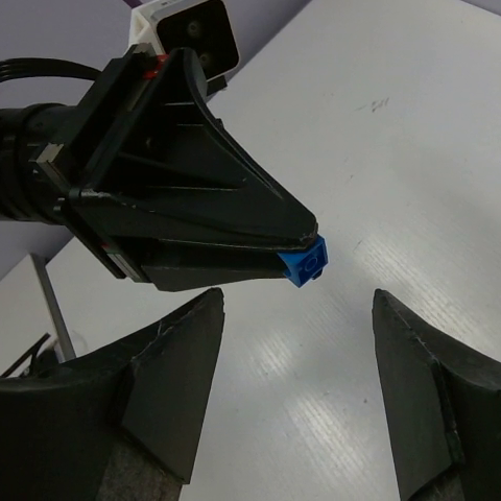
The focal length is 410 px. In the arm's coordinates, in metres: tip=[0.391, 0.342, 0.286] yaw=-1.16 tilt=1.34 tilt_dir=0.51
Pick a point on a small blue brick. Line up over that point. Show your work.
Small blue brick: at (306, 265)
Where the gripper would land: (423, 386)
Error right in the picture ≈ 0.005 m (measured parallel to the ground, though from here the point appears left of the landing spot)
Error up in the picture ≈ 0.012 m
Picture right, in the arm's axes = (cos(yaw), sin(yaw)) = (cos(-1.16), sin(-1.16)) = (0.399, -0.917)
Picture up, in the arm's axes = (-sin(yaw), cos(yaw)) = (0.917, 0.399)
Move = error right × picture right + error up × picture up = 0.005 × (0.399, -0.917) + 0.012 × (0.917, 0.399) = (0.013, 0.000) m
Target = tip + move = (0.391, 0.342) + (0.013, 0.000) = (0.404, 0.342) m
Length of the move = √(0.013² + 0.000²) = 0.013 m
Lined up before the move (within 0.02 m)? 0.013 < 0.02, so yes
